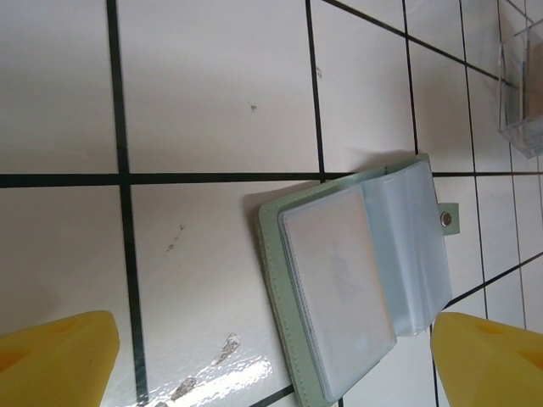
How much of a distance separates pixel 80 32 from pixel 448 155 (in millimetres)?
262

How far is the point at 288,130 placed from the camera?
16.4cm

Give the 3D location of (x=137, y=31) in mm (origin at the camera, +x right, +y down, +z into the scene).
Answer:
(-49, -63, 121)

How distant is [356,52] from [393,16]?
0.058 meters

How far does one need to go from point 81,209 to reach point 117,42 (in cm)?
6.0

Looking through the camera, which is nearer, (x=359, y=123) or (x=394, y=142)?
(x=359, y=123)

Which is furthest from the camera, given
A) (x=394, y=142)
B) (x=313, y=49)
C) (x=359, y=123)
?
(x=394, y=142)

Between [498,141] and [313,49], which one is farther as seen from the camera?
[498,141]

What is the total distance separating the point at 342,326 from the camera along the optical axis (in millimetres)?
170

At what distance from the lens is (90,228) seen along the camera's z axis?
10.9 centimetres

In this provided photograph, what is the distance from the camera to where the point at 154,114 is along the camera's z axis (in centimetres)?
12.4

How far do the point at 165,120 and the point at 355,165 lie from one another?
11.4 centimetres

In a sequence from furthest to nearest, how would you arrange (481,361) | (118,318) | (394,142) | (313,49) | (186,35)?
(394,142) → (313,49) → (186,35) → (118,318) → (481,361)

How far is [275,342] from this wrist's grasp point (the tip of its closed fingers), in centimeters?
6.5

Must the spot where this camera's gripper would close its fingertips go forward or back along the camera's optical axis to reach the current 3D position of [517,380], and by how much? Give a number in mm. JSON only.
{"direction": "back", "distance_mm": 31}

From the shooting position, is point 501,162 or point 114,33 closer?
point 114,33

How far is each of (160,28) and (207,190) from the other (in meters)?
0.064

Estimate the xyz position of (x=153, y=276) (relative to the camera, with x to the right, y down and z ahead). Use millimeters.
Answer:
(-42, 26, 120)

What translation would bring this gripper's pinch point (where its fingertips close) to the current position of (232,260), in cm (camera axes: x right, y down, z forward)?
(-1.7, -1.1, 4.7)

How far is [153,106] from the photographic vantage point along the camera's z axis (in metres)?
0.124

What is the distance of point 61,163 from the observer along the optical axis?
0.105 m

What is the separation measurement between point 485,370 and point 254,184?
105 mm

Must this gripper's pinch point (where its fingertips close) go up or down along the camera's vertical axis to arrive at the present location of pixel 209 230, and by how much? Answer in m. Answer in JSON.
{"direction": "up", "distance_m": 0.024}

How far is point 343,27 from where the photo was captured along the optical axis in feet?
0.639

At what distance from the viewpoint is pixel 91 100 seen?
111 mm

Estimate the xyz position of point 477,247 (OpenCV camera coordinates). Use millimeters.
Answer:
(184, 37, 295)

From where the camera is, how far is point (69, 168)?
10.6 centimetres
